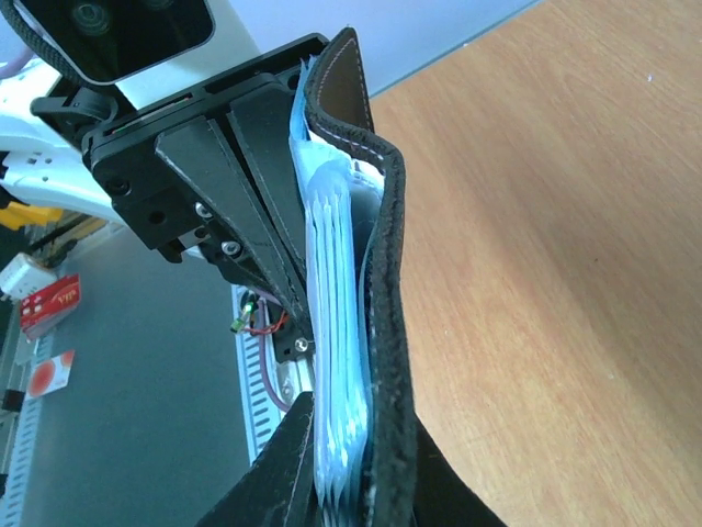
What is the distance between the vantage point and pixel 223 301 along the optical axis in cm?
54.6

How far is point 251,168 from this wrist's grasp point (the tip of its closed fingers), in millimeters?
77

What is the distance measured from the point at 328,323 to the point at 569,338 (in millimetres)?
349

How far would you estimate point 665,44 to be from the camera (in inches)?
17.77

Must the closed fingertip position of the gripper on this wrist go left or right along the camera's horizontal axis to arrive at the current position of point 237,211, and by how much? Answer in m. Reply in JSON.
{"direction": "left", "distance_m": 0.033}

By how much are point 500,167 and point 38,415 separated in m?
0.689

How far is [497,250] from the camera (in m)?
0.424

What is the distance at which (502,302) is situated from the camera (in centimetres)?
39.8

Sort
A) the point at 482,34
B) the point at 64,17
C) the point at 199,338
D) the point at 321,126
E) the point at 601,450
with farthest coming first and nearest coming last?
the point at 482,34, the point at 199,338, the point at 601,450, the point at 64,17, the point at 321,126

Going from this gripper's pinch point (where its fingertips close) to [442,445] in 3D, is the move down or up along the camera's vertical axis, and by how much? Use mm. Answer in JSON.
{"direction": "down", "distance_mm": 122}

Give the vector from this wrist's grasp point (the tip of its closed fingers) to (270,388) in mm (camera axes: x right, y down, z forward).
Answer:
(-81, 98, 350)

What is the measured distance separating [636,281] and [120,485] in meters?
0.566

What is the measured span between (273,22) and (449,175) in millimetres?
322

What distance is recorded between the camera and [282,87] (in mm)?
144

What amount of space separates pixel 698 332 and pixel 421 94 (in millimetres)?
408

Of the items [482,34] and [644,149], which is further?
[482,34]

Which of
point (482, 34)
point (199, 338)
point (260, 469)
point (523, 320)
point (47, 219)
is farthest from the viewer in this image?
point (47, 219)

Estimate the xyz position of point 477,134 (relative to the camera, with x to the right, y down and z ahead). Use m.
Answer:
(0.152, -0.147, 0.502)

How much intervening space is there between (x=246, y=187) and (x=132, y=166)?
0.150ft

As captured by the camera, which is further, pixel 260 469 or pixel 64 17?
pixel 64 17

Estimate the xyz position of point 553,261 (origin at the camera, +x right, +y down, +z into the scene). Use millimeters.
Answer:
(189, 1, 395)

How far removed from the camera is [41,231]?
0.860m

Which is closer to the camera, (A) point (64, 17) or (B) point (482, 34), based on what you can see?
(A) point (64, 17)

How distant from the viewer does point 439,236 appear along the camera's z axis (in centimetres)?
46.0

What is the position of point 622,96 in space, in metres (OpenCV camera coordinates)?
(0.286, -0.171, 0.444)

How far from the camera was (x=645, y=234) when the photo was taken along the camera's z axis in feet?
1.219

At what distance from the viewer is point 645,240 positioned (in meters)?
0.369
